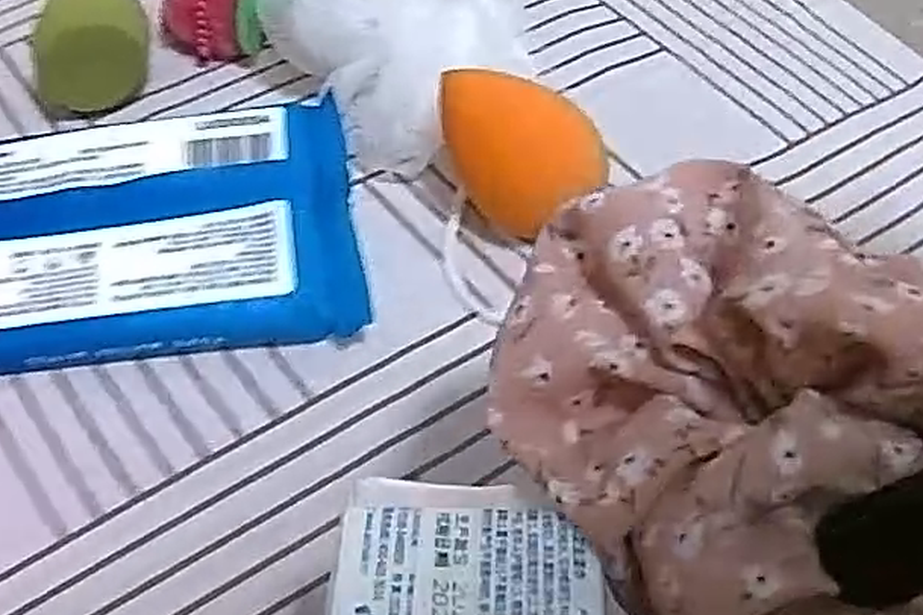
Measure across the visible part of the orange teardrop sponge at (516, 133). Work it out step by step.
True size ~ 3.5 cm
Edge pixels: (459, 178), (564, 98)
Size in pixels = sqrt((564 - 459)**2 + (178 - 98)**2) = 132 px
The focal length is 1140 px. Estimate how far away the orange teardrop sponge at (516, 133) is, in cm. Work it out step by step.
Depth = focal length * true size / size in pixels = 1140 * 3.5 / 132 = 30.2 cm
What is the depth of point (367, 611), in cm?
15.7
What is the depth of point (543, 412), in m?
0.175
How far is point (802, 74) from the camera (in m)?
0.371
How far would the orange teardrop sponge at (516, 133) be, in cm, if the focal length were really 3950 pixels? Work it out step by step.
Depth = focal length * true size / size in pixels = 3950 * 3.5 / 132 = 104.7 cm
